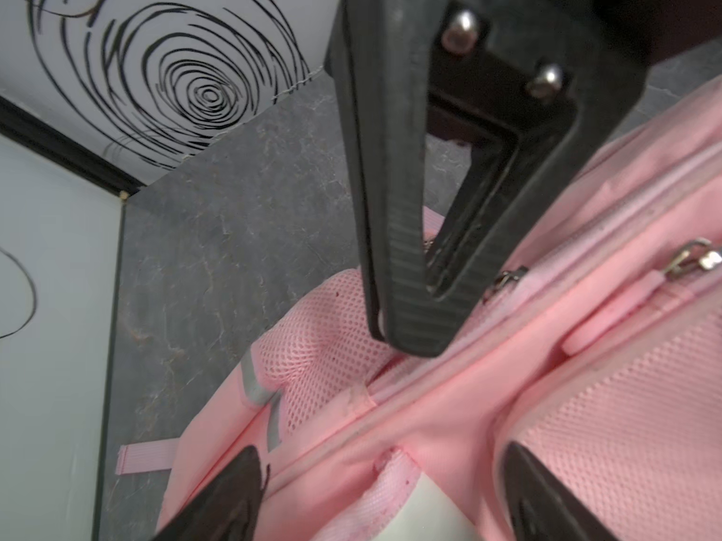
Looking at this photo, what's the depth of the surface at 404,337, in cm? 7.4 cm
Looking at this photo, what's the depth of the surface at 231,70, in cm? 46.5 cm
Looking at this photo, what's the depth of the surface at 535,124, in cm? 7.4 cm
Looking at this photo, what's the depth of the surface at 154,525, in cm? 31.1 cm
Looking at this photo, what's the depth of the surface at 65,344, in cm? 41.5 cm
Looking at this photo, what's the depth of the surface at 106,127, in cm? 49.8 cm
